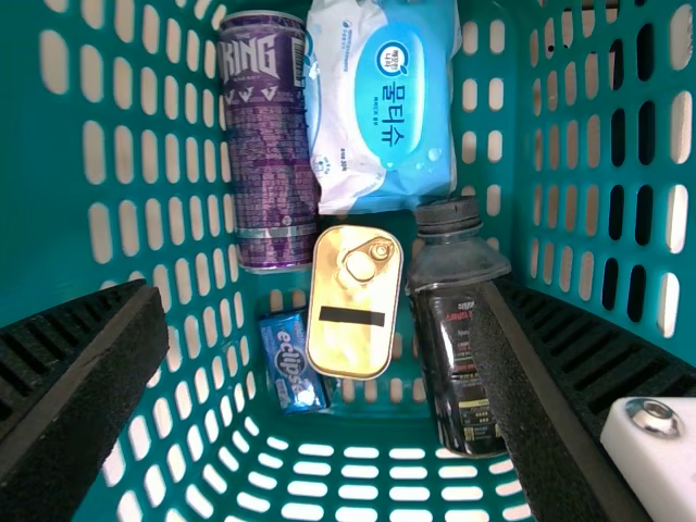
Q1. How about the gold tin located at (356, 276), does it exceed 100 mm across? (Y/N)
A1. N

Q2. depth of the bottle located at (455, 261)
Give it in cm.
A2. 26

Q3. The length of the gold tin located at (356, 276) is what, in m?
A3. 0.10

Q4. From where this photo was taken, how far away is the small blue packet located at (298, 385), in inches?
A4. 13

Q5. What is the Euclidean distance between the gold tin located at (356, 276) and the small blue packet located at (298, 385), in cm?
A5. 10

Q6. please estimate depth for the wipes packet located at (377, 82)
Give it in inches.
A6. 10

